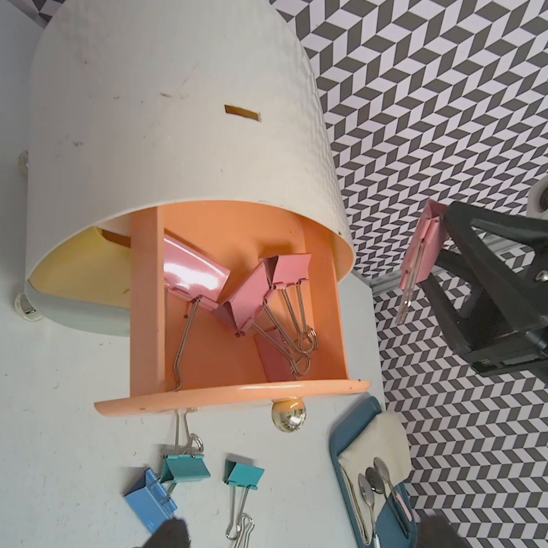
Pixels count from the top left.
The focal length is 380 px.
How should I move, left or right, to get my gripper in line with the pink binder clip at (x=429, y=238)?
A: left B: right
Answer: B
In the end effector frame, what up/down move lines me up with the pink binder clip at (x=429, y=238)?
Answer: up by 1.3 centimeters
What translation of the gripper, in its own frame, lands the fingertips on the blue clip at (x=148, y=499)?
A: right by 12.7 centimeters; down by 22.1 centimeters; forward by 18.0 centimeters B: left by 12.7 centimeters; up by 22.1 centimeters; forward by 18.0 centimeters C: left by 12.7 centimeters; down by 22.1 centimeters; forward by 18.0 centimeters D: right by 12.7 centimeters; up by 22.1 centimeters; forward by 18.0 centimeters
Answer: C
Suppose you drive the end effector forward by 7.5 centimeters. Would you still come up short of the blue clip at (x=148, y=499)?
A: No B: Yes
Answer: B
